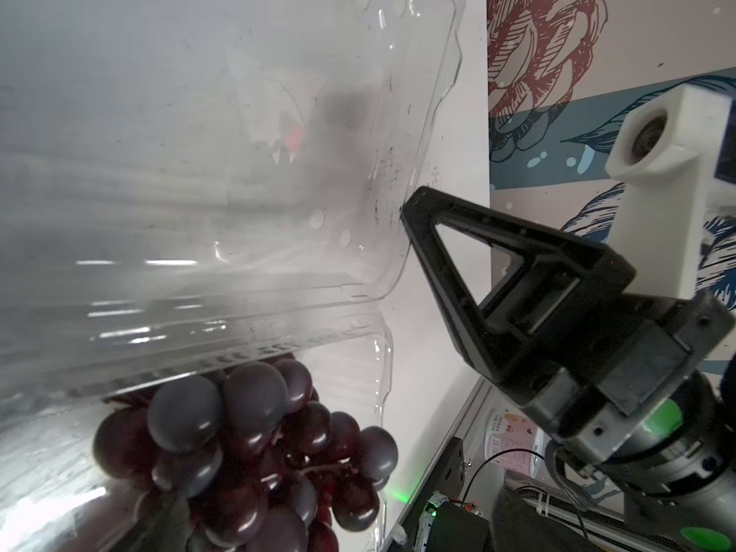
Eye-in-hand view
Prompt: In the approach direction, what's the distance between the fingertips and the container at column 129, row 180? Measure in cm.
Response: 6.8 centimeters

Prompt: quick check: the container at column 129, row 180 left or right of the tool tip
Response: left

Prompt: in gripper-cam coordinates, is the container at column 129, row 180 an up move or a down move?
Response: up

